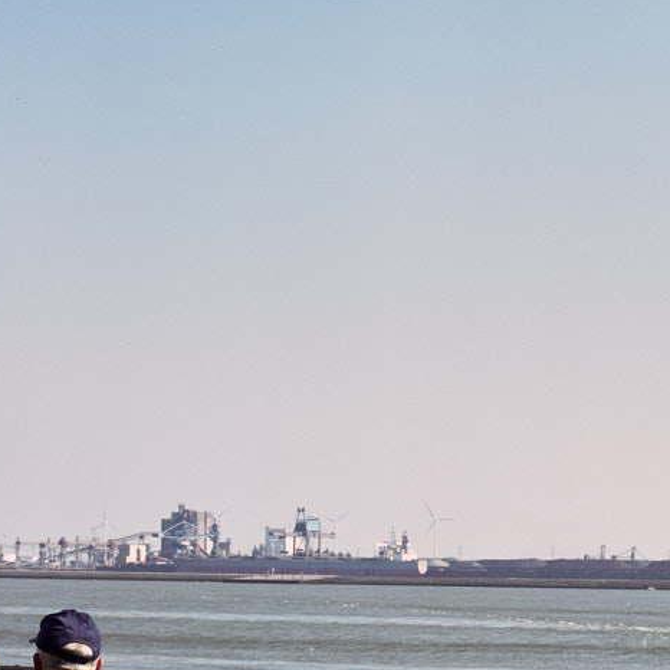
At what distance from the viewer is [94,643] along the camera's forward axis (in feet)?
21.1

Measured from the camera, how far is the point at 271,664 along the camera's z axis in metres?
57.1

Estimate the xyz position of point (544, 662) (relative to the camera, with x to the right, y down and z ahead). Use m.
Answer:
(9.43, 14.78, 62.46)

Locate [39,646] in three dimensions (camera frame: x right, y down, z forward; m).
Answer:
(-1.37, 1.44, 6.31)

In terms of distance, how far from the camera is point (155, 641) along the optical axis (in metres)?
71.1

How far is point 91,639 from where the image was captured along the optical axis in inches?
253

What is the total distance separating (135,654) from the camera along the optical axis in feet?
198

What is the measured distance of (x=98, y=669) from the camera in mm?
6401

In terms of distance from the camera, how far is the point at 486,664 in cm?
6051

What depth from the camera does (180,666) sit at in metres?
53.8

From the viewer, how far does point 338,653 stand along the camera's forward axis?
66555mm

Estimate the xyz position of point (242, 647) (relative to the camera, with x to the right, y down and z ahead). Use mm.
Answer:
(-4648, 15757, 68969)
